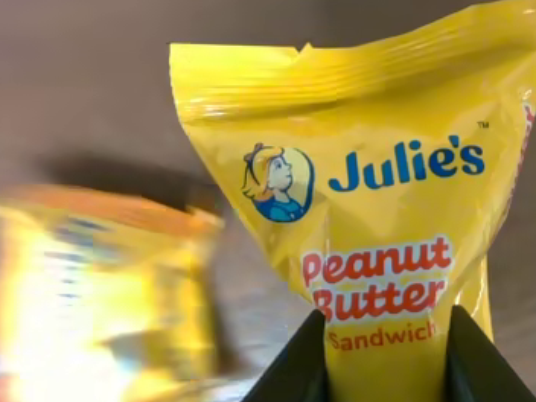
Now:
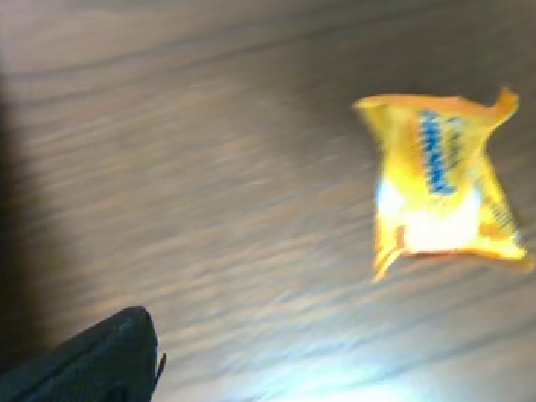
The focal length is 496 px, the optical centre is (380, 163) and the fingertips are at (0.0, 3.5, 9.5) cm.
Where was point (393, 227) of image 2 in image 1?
[10, 401]
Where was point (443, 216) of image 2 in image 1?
[73, 396]
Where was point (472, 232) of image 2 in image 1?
out of view
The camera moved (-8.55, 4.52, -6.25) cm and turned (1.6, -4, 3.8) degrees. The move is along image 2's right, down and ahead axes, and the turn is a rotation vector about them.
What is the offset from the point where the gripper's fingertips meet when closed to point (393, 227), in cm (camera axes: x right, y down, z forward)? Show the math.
Match in image 1: (10, 401)
Lens distortion: small
Corrected for the turn = (10, 401) rotated by (-1.6, 4, -3.8) degrees = (73, 429)
Shift in x = 73 - 393 = -320 px
Pixels from centre = 73 - 380 = -307 px
Depth = (focal length × move right - pixels from centre × move ahead) / shift = (496 × (-8.55) - (-307) × (-6.25)) / (-320) = (-4240.8 - 1918.75) / (-320) = -6159.55 / (-320) = 19.2 cm
Right of the camera = (x - centre x) × depth / focal length = (393 - 380) × 19.2 / 496 = 0.5 cm
Down from the camera = (y - centre y) × depth / focal length = (227 - 163) × 19.2 / 496 = 2.5 cm
Offset = (right, down, depth) - fingertips = (0.5, 2.5, 19.2) - (0.0, 3.5, 9.5) = (0.5, -1.0, 9.7) cm
Between the fingers? no
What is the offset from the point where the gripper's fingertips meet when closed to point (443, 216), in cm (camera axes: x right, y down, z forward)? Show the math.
Match in image 1: (73, 396)
Lens distortion: small
Corrected for the turn = (73, 396) rotated by (-1.6, 4, -3.8) degrees = (131, 422)
Shift in x = 131 - 443 = -312 px
Pixels from centre = 131 - 380 = -249 px
Depth = (focal length × move right - pixels from centre × move ahead) / shift = (496 × (-8.55) - (-249) × (-6.25)) / (-312) = (-4240.8 - 1556.25) / (-312) = -5797.05 / (-312) = 18.6 cm
Right of the camera = (x - centre x) × depth / focal length = (443 - 380) × 18.6 / 496 = 2.4 cm
Down from the camera = (y - centre y) × depth / focal length = (216 - 163) × 18.6 / 496 = 2.0 cm
Offset = (right, down, depth) - fingertips = (2.4, 2.0, 18.6) - (0.0, 3.5, 9.5) = (2.4, -1.5, 9.1) cm
Between the fingers? no
